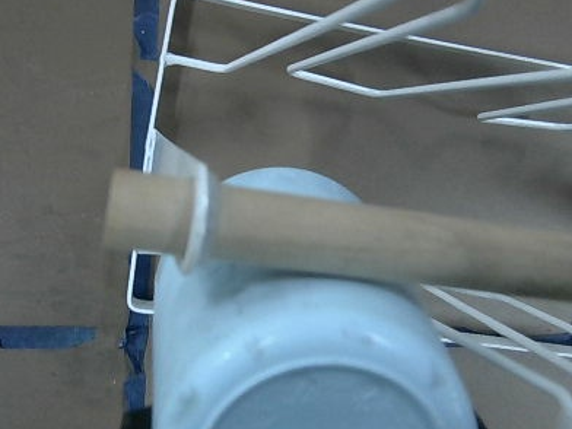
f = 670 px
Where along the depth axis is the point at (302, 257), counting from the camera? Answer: Approx. 0.126m
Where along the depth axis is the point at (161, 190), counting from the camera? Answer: Approx. 0.114m
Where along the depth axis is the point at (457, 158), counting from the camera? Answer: Approx. 0.307m
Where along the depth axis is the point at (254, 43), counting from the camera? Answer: Approx. 0.278m
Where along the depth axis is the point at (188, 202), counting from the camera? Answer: Approx. 0.114m
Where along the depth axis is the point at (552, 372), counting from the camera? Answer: Approx. 0.338m
